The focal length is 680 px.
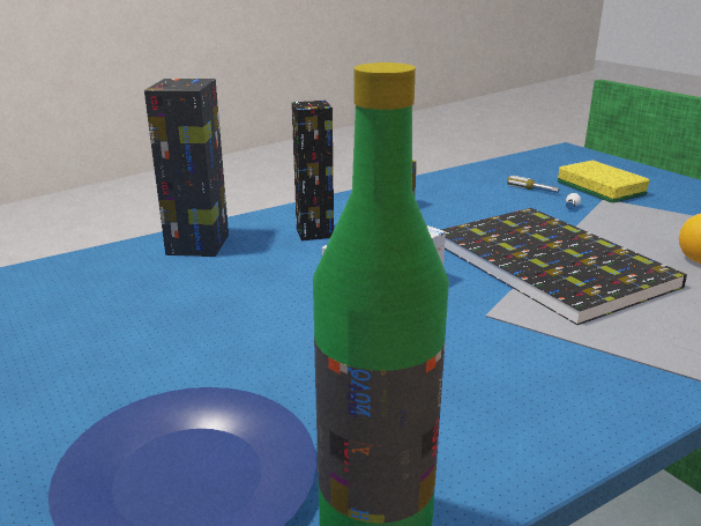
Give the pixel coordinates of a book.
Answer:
(561, 264)

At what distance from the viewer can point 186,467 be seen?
19.84 inches

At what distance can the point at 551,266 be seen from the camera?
2.564ft

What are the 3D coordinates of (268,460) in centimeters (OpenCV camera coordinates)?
(-6.2, 14.8, 50.8)

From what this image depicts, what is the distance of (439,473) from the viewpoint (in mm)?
507

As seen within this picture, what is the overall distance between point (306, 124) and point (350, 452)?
0.522m

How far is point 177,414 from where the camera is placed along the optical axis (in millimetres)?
551

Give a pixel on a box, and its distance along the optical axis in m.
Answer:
(313, 169), 0.857 m

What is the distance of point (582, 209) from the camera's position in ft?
3.265

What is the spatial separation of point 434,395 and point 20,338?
1.562 feet

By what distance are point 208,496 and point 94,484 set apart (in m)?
0.083

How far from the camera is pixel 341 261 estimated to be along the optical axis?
1.169ft

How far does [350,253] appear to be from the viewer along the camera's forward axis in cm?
35.3

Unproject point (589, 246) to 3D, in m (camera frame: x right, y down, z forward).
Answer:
(0.287, -0.019, 0.831)

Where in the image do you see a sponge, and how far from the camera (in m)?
(603, 180), 1.026 m

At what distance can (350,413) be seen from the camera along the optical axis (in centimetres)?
38.1

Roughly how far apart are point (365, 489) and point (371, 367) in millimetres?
86
